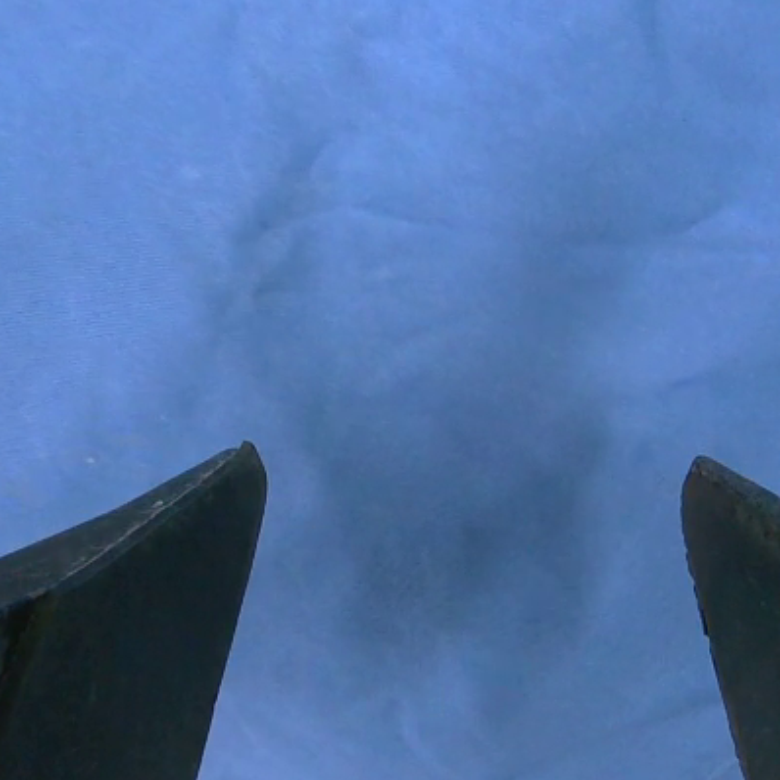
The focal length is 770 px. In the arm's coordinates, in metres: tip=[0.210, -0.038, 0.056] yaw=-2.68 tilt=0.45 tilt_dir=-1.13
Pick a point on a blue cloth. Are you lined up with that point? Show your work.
Blue cloth: pixel (494, 210)
Spot straight below the gripper: (469, 395)
Error right in the picture: about 0.005 m
Error up in the picture: about 0.043 m
Picture right, in the arm's axes = (cos(yaw), sin(yaw)) = (cos(-2.68), sin(-2.68)) = (-0.895, -0.445)
Picture up, in the arm's axes = (-sin(yaw), cos(yaw)) = (0.445, -0.895)
Move = error right * picture right + error up * picture up = 0.005 * (-0.895, -0.445) + 0.043 * (0.445, -0.895) = (0.015, -0.041) m
Target = tip + move = (0.210, -0.038) + (0.015, -0.041) = (0.225, -0.079) m
Length of the move = sqrt(0.015^2 + (-0.041)^2) = 0.044 m
Lined up (within 0.02 m)? 0.044 >= 0.02, so no
